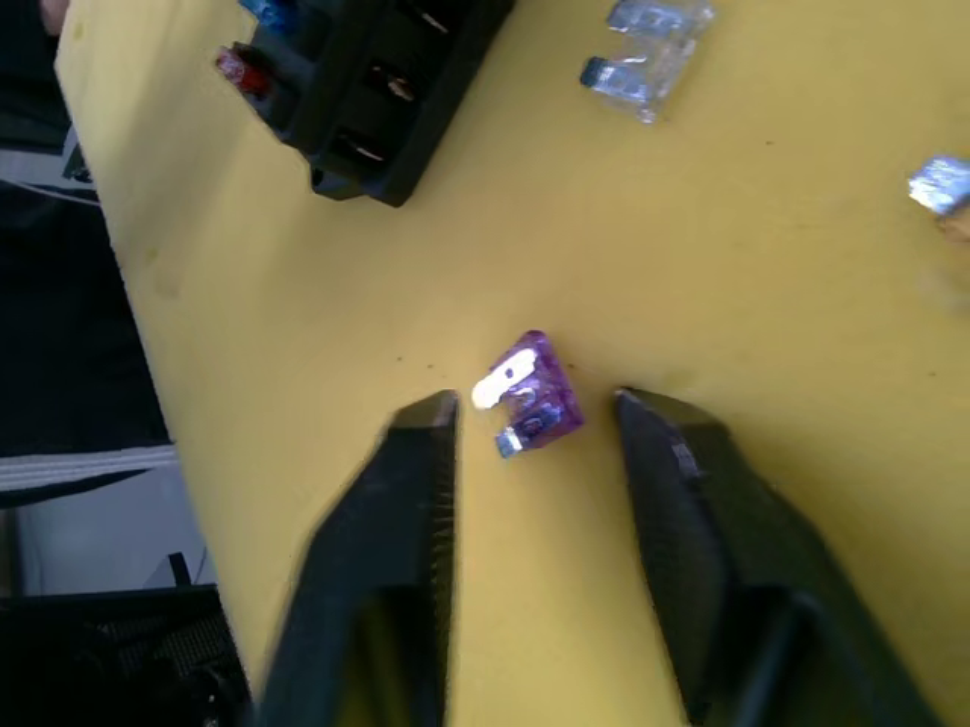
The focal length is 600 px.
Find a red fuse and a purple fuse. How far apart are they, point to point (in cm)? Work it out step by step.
Red fuse: pixel (250, 79), depth ≈ 12.2 cm
Purple fuse: pixel (526, 379), depth ≈ 10.2 cm
Gap in the image plane ≈ 8.3 cm
Depth gap = 12.2 − 10.2 = 2.0 cm
Straight-line distance = √(gap in the image plane² + depth gap²) = √(8.3² + 2.0²) = 8.5 cm
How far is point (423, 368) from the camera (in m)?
0.126
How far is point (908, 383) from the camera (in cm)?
7.1
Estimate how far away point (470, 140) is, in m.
0.125
